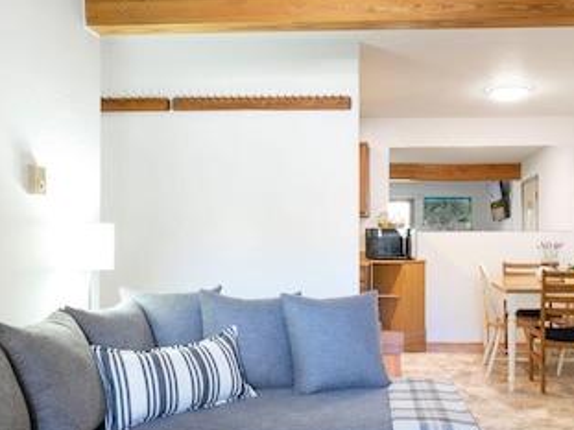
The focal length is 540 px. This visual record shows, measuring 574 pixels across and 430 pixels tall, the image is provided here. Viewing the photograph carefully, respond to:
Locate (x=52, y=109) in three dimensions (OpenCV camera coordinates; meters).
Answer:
(-1.11, -0.51, 2.83)

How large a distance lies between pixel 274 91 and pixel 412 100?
1.82 meters

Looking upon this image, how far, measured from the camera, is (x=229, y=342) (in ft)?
8.48

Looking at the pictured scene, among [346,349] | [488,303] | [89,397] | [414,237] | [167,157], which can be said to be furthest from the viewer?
[414,237]

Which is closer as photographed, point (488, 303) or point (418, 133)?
point (488, 303)

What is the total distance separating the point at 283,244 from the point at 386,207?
2.35 meters

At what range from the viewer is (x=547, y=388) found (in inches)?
150

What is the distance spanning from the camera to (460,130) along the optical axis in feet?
18.3

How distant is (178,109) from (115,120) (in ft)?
1.40

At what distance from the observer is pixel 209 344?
99.2 inches

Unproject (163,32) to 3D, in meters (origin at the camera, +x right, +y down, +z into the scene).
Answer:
(-0.64, -0.98, 3.05)

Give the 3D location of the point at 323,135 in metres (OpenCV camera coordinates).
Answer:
(0.26, -0.52, 3.55)

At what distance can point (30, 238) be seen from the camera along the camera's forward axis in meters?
2.65

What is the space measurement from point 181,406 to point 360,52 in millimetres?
2536

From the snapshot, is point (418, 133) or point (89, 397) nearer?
point (89, 397)

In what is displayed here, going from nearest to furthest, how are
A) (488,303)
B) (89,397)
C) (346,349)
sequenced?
(89,397), (346,349), (488,303)

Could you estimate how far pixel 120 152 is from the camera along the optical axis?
3.78 metres

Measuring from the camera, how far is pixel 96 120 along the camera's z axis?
3235 millimetres

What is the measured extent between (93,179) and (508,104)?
3.79 meters

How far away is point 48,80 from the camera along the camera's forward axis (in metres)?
2.80

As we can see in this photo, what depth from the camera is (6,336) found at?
6.29ft

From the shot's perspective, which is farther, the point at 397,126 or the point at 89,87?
the point at 397,126

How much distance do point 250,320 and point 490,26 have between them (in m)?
1.92
